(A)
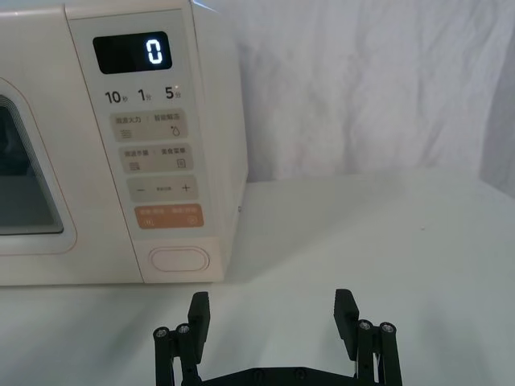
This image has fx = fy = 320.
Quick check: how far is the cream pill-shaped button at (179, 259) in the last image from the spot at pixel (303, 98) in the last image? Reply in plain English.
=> They're about 0.390 meters apart.
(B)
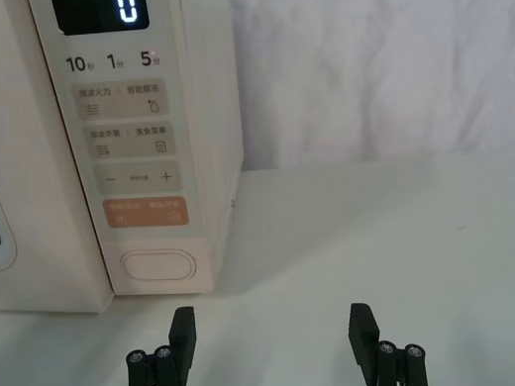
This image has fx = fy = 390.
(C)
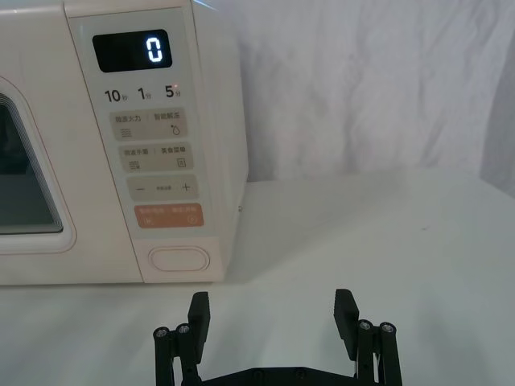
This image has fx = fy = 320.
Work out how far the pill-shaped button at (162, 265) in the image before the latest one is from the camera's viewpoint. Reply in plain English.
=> 0.290 meters, roughly.
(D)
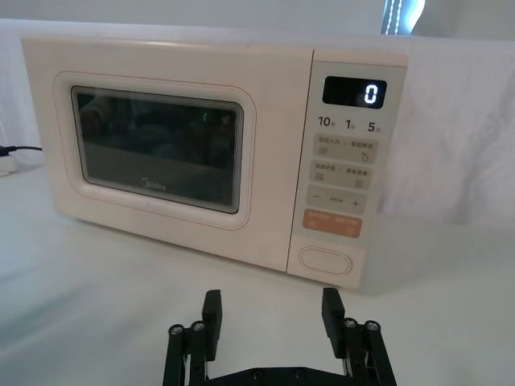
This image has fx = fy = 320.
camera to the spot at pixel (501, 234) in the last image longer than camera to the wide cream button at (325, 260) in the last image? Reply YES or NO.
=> YES.
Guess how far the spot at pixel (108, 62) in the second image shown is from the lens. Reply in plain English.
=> Approximately 0.224 meters.
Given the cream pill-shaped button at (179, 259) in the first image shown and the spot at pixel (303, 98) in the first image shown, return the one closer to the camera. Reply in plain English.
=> The nearer one is the cream pill-shaped button at (179, 259) in the first image shown.
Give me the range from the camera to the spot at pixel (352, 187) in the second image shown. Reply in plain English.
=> Around 0.478 meters.
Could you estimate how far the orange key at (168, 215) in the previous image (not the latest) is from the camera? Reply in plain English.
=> I'd estimate 0.270 meters.
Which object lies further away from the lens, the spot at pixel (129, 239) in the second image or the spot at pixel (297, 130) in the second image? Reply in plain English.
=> The spot at pixel (297, 130) in the second image is further.
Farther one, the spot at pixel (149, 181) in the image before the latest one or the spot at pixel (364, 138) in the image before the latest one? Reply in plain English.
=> The spot at pixel (364, 138) in the image before the latest one is further.
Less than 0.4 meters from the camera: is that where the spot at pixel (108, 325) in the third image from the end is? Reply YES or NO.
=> YES.
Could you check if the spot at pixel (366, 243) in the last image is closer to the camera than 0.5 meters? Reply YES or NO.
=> YES.
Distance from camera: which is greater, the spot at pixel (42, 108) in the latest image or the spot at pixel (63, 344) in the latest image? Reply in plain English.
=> The spot at pixel (42, 108) in the latest image lies farther out.
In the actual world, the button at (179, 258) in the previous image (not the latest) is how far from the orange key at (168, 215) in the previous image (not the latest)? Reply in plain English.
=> Roughly 0.045 meters in a straight line.
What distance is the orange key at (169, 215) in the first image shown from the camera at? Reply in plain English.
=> Maybe 0.271 meters.
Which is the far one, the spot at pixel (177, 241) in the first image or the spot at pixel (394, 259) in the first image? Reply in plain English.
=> The spot at pixel (394, 259) in the first image is further.
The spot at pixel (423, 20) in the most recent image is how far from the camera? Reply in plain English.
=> Estimated at 0.599 meters.
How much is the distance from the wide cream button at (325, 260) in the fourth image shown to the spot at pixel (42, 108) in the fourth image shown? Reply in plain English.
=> I get 0.392 meters.
